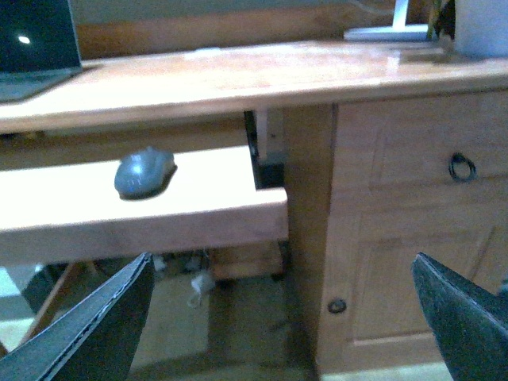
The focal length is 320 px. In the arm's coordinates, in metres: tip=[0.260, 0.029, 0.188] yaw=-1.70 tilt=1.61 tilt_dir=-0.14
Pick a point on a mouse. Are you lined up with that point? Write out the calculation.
Mouse: at (145, 171)
Spot straight below the gripper: (284, 333)
Error right in the image ≈ -0.131 m
Error up in the image ≈ 0.234 m
Image right, in the arm's axes = (cos(yaw), sin(yaw)) = (cos(-1.70), sin(-1.70)) = (-0.129, -0.992)
Image up, in the arm's axes = (-sin(yaw), cos(yaw)) = (0.992, -0.129)
Move = error right · image right + error up · image up = -0.131 · (-0.129, -0.992) + 0.234 · (0.992, -0.129) = (0.249, 0.100) m
Target = tip + move = (0.260, 0.029) + (0.249, 0.100) = (0.509, 0.129) m
Length of the move = √(0.249² + 0.100²) = 0.268 m
Lined up (within 0.02 m)? 0.268 ≥ 0.02, so no
